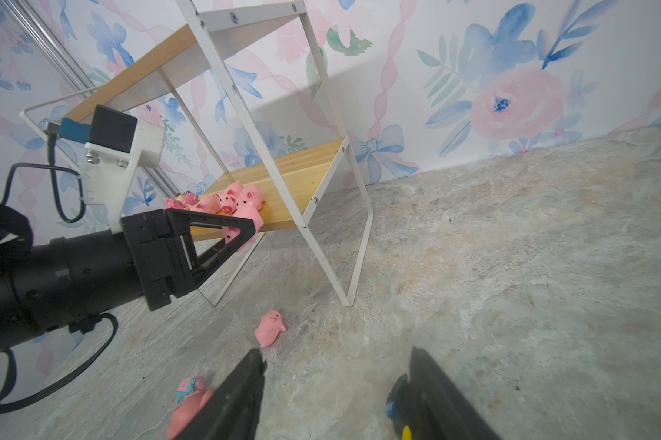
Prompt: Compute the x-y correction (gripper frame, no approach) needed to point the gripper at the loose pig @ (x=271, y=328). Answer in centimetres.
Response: Left: 10 cm and down: 20 cm.

